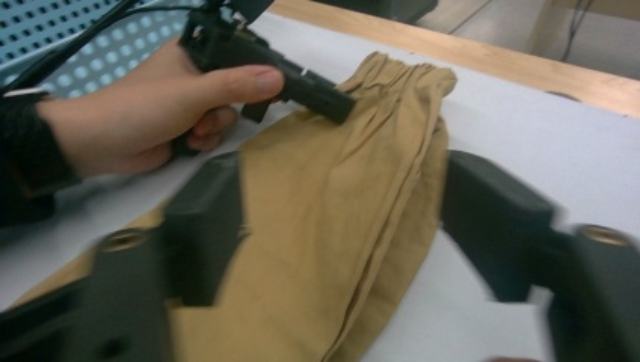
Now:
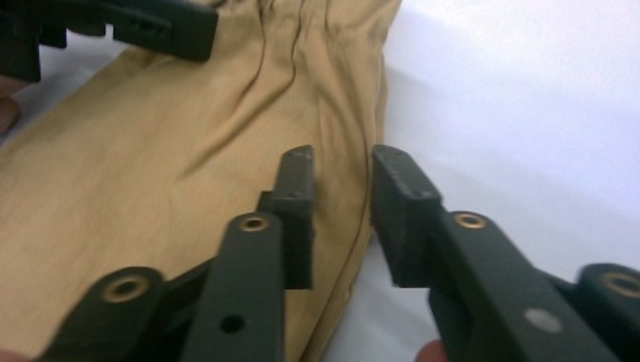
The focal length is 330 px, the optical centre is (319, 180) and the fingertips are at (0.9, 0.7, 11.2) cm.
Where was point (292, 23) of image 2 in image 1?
[396, 97]
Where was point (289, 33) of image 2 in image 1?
[393, 102]
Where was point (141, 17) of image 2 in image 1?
[324, 99]
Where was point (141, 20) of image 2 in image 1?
[324, 100]
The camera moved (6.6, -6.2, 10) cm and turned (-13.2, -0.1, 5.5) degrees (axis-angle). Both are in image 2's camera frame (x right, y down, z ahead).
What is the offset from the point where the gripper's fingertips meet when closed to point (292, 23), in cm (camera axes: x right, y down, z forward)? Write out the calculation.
In image 1: (396, 97)
Lens distortion: small
Corrected for the turn = (396, 97) rotated by (13.2, 0.1, -5.5) degrees = (391, 2)
Disparity in x = 391 - 292 = 99 px
Pixels from centre = 391 - 319 = 72 px
Depth = (focal length * move right - pixels from centre * move ahead) / disparity = (330 * 6.6 - 72 * 10) / 99 = (2178 - 720) / 99 = 1458 / 99 = 14.7 cm
Right of the camera = (x - centre x) * depth / focal length = (292 - 319) * 14.7 / 330 = -1.2 cm
Down from the camera = (y - centre y) * depth / focal length = (23 - 180) * 14.7 / 330 = -7.0 cm
Offset = (right, down, depth) - fingertips = (-1.2, -7.0, 14.7) - (0.9, 0.7, 11.2) = (-2.1, -7.7, 3.5) cm
If I closed now, would that point be between the fingertips? no
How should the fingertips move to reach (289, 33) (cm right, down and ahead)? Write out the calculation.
In image 1: (393, 102)
Lens distortion: small
Corrected for the turn = (393, 102) rotated by (13.2, 0.1, -5.5) degrees = (388, 8)
Disparity in x = 388 - 289 = 99 px
Pixels from centre = 388 - 319 = 69 px
Depth = (focal length * move right - pixels from centre * move ahead) / disparity = (330 * 6.6 - 69 * 10) / 99 = (2178 - 690) / 99 = 1488 / 99 = 15.0 cm
Right of the camera = (x - centre x) * depth / focal length = (289 - 319) * 15.0 / 330 = -1.4 cm
Down from the camera = (y - centre y) * depth / focal length = (33 - 180) * 15.0 / 330 = -6.7 cm
Offset = (right, down, depth) - fingertips = (-1.4, -6.7, 15.0) - (0.9, 0.7, 11.2) = (-2.3, -7.4, 3.8) cm
If I closed now, would that point be between the fingertips? no
